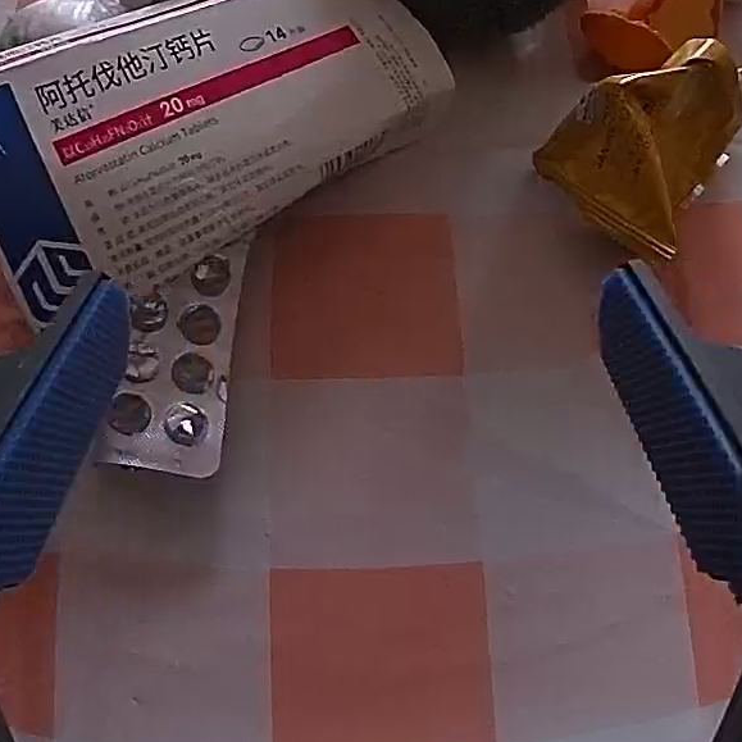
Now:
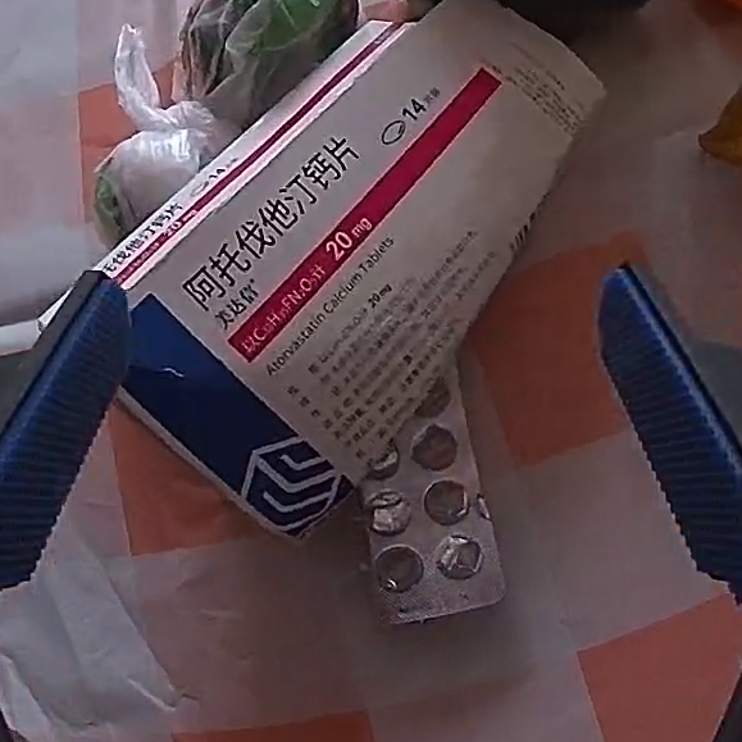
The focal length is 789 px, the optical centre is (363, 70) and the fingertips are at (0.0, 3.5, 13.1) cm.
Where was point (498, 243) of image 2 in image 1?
[308, 160]
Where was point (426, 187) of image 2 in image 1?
[262, 94]
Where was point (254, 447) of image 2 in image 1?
[40, 238]
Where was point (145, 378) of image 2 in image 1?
out of view
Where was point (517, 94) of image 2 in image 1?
[370, 55]
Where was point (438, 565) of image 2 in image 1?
[164, 424]
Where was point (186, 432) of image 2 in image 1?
out of view
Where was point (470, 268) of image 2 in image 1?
[276, 169]
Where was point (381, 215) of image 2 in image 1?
[215, 99]
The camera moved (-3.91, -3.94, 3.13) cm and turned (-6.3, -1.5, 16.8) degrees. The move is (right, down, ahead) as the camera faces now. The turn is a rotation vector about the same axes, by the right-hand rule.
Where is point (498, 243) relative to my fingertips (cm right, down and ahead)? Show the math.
Same point in image 1: (308, 160)
Lens distortion: small
Corrected for the turn = (308, 160) rotated by (6.3, 1.5, -16.8) degrees = (344, 83)
Parallax in y = 83 − 243 = -160 px
Pixels from centre = 83 − 70 = 13 px
Depth = (focal length × move down − pixels from centre × move ahead) / parallax = (789 × (-3.94) − 13 × 3.13) / (-160) = (-3108.66 − 40.69) / (-160) = -3149.35 / (-160) = 19.7 cm
Right of the camera ≈ 3.5 cm
Down from the camera ≈ 4.4 cm
Offset = (right, down, depth) − fingertips = (3.5, 4.4, 19.7) − (0.0, 3.5, 13.1) = (3.5, 0.9, 6.6) cm
Between the fingers? no
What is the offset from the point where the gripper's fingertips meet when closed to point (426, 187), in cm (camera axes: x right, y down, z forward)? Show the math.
Same point in image 1: (262, 94)
Lens distortion: small
Corrected for the turn = (262, 94) rotated by (6.3, 1.5, -16.8) degrees = (281, 34)
Parallax in y = 34 − 187 = -153 px
Pixels from centre = 34 − 70 = -36 px
Depth = (focal length × move down − pixels from centre × move ahead) / parallax = (789 × (-3.94) − (-36) × 3.13) / (-153) = (-3108.66 − (-112.68)) / (-153) = -2995.98 / (-153) = 19.6 cm
Right of the camera = (x − centre x) × depth / focal length = (426 − 363) × 19.6 / 789 = 1.6 cm
Down from the camera = (y − centre y) × depth / focal length = (187 − 70) × 19.6 / 789 = 2.9 cm
Offset = (right, down, depth) − fingertips = (1.6, 2.9, 19.6) − (0.0, 3.5, 13.1) = (1.6, -0.6, 6.5) cm
Between the fingers? no
